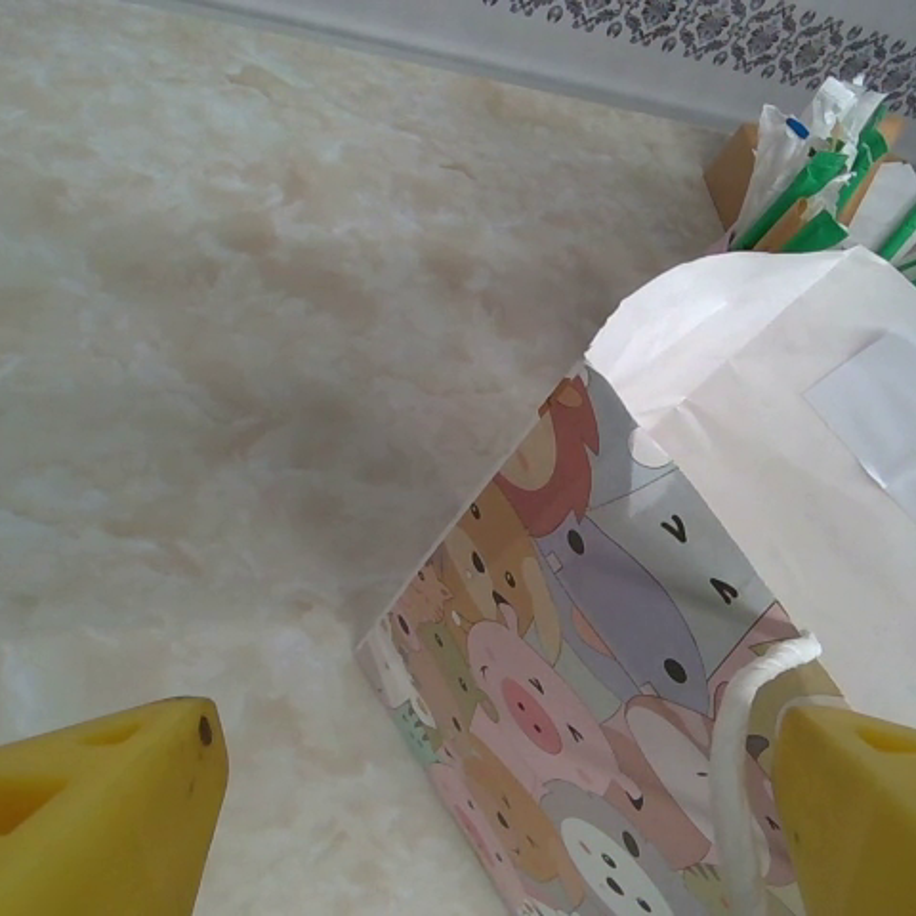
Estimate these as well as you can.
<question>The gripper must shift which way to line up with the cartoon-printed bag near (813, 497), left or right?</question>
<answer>right</answer>
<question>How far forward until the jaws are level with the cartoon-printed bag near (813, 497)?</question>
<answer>0.161 m</answer>
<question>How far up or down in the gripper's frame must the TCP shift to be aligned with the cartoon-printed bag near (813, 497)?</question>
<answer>0.052 m down</answer>
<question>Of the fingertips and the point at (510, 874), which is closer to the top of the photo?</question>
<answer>the fingertips</answer>
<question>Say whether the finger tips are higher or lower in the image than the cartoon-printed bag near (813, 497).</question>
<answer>lower</answer>
